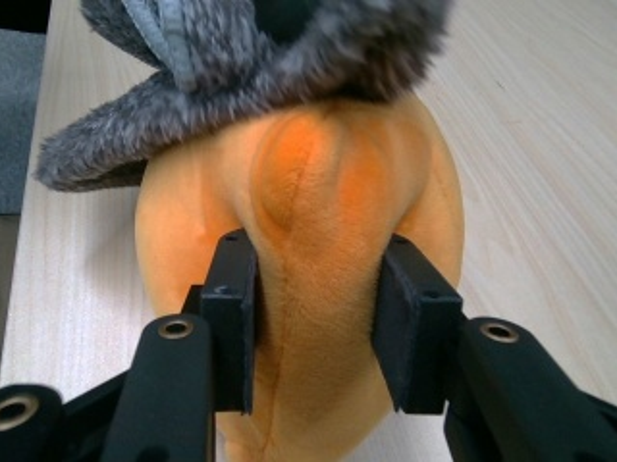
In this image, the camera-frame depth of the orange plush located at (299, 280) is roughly eight centimetres.
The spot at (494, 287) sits twenty-three centimetres from the camera.
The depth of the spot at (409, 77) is ten centimetres.
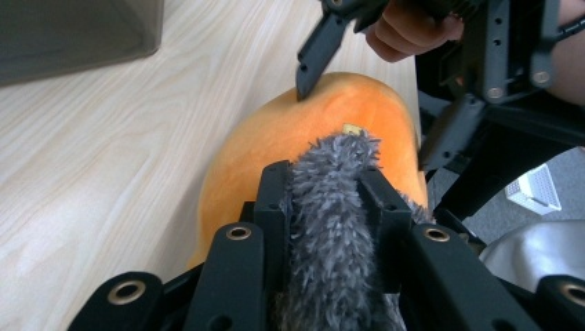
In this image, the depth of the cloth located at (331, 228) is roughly eight centimetres.
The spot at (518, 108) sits thirty-one centimetres from the camera.
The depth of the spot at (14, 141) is nineteen centimetres.
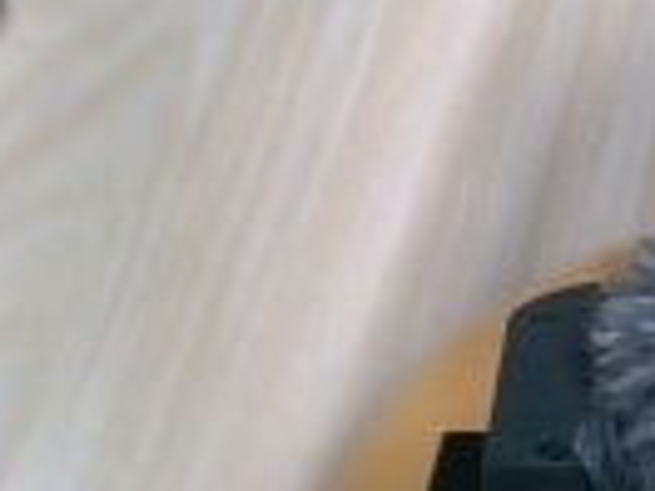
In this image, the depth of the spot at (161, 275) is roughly twenty-six centimetres.
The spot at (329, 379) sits twenty-five centimetres from the camera.
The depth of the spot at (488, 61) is thirty-one centimetres.
